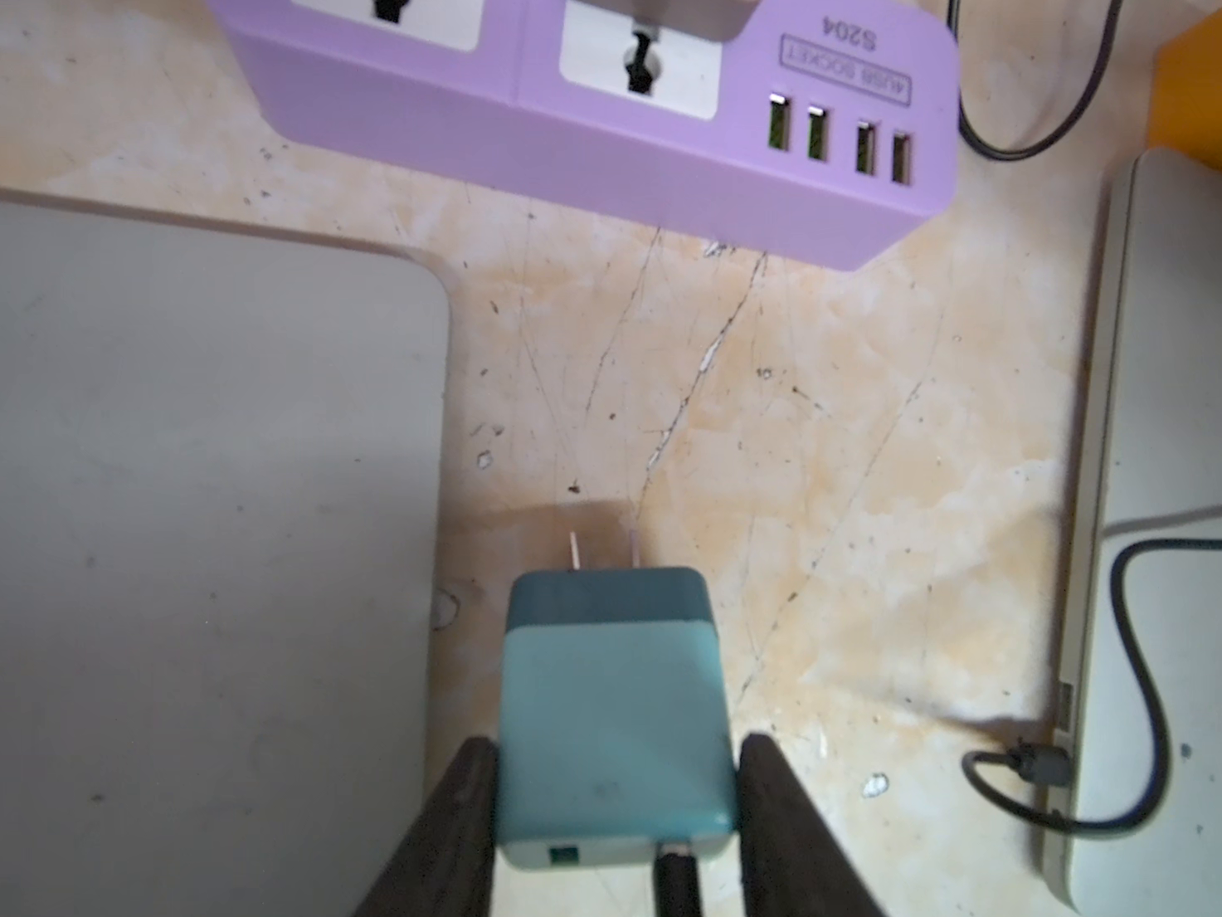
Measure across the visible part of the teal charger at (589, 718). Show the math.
True size ~ 3.8 cm
Edge pixels: (499, 721), (727, 714)
Size in pixels = sqrt((727 - 499)**2 + (721 - 714)**2) = 228 px
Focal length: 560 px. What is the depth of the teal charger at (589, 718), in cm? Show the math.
Distance = focal length * true size / size in pixels = 560 * 3.8 / 228 = 9.3 cm
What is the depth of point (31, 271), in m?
0.10
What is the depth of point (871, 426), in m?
0.15
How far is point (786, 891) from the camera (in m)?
0.07
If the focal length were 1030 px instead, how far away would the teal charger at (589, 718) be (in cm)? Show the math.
Distance = focal length * true size / size in pixels = 1030 * 3.8 / 228 = 17.2 cm
